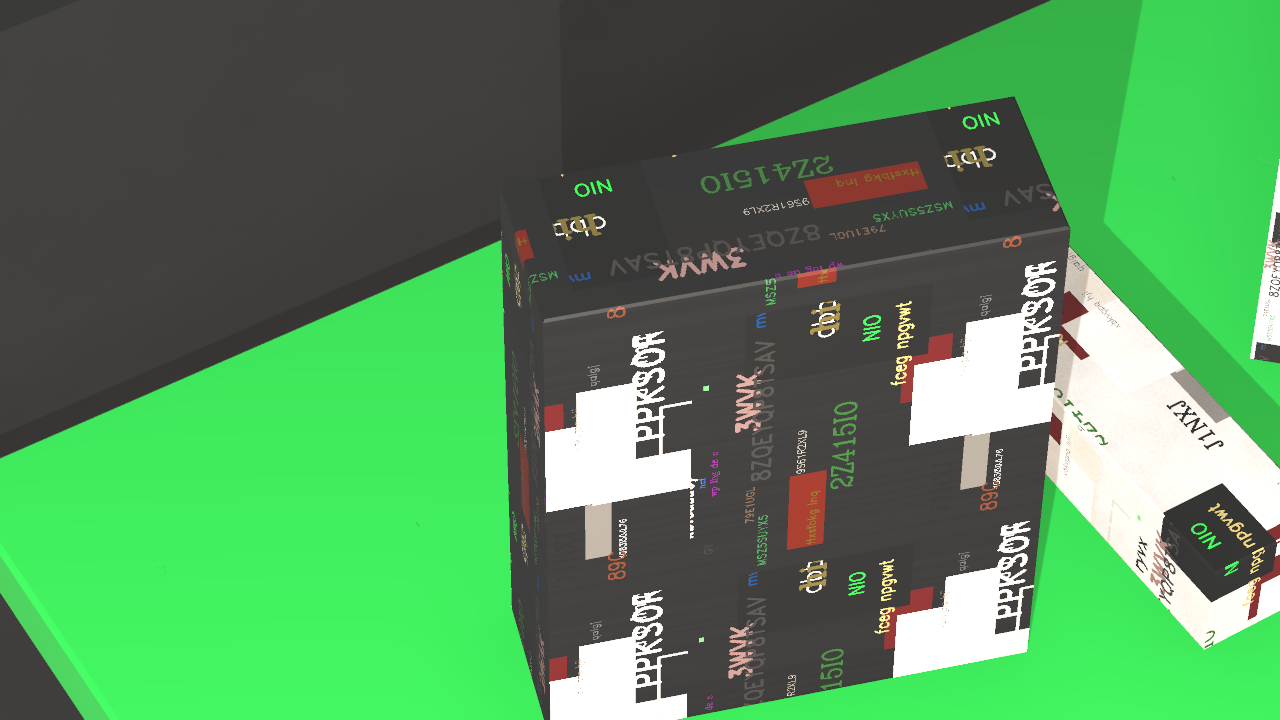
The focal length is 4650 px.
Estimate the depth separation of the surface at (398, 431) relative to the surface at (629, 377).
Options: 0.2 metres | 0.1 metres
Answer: 0.2 metres
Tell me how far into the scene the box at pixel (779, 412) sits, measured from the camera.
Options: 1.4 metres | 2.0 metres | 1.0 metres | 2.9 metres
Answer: 1.4 metres
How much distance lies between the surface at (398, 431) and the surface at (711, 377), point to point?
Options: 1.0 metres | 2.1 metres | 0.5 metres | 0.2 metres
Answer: 0.2 metres
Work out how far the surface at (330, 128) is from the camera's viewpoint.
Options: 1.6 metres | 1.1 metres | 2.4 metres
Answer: 1.6 metres
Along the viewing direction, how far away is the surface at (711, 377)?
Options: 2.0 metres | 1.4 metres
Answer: 1.4 metres
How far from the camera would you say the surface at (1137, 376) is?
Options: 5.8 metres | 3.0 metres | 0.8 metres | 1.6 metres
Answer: 1.6 metres
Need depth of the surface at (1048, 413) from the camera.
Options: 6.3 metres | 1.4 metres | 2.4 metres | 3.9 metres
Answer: 1.4 metres
